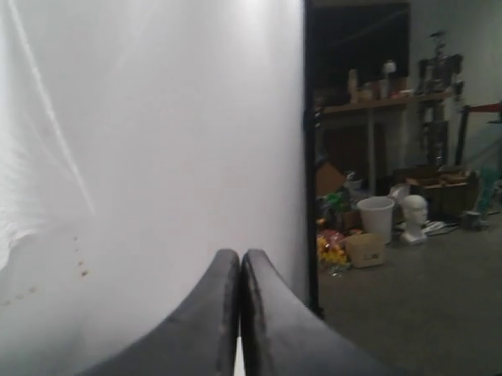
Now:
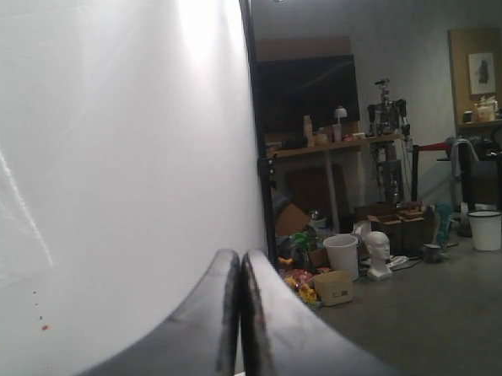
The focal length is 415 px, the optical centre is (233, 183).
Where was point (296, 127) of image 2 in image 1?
[339, 81]
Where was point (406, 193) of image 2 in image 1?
[450, 156]
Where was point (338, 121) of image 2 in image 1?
[386, 77]
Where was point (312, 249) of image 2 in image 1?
[346, 210]
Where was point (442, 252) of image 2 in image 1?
[482, 220]
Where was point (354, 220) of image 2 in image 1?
[392, 182]
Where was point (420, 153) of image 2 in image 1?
[470, 114]
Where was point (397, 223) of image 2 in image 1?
[438, 188]
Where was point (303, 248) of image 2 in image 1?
[336, 209]
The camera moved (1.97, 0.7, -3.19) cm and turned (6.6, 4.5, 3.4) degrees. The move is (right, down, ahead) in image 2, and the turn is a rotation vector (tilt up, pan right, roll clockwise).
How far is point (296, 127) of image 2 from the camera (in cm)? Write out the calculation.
Same point in image 1: (339, 81)
Lens distortion: small
With the camera's turn undone = (339, 81) rotated by (-6.6, -4.5, -3.4) degrees = (298, 127)
Disparity in x = 298 - 296 = 2 px, too small to triangulate
Estimated depth ≈ 398.7 cm
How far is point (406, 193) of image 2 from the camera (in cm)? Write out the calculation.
Same point in image 1: (450, 156)
Lens distortion: small
With the camera's turn undone = (450, 156) rotated by (-6.6, -4.5, -3.4) degrees = (409, 193)
Disparity in x = 409 - 406 = 3 px, too small to triangulate
Estimated depth ≈ 427.0 cm
